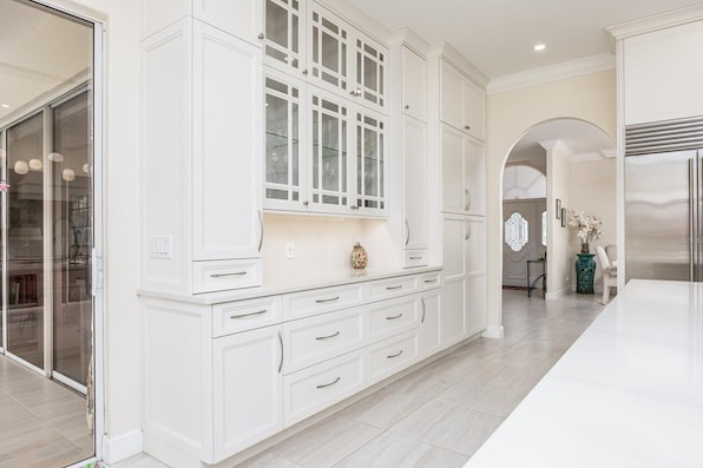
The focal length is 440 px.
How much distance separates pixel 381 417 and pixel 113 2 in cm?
293

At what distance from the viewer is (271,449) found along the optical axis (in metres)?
2.45

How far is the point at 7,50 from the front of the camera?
2.11m

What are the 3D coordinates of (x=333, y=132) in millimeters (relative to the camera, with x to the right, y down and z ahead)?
(-135, -741, 3214)

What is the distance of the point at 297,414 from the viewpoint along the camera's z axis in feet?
8.35

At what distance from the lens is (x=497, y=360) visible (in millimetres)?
4228

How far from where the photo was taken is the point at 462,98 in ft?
15.1

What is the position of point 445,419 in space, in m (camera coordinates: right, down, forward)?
(0.61, 1.22, 2.88)

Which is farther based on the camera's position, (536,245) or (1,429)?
(536,245)

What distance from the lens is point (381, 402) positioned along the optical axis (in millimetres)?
3147

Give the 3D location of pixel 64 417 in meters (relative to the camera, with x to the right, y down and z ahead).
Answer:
(-1.59, 1.02, 2.39)

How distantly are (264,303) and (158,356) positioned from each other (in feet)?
2.09

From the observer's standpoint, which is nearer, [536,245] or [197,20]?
[197,20]

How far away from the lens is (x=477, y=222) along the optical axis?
4885 millimetres

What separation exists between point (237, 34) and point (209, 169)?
78 cm

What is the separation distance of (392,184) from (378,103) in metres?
0.69

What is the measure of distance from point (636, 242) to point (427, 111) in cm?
211

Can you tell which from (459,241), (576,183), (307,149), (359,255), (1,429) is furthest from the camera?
(576,183)

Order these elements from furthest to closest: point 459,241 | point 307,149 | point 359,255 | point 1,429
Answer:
point 459,241, point 359,255, point 307,149, point 1,429

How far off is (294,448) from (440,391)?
53.3 inches

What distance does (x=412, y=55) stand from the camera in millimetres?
3980

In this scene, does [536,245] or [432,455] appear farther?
[536,245]

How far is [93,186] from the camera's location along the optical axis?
92.2 inches
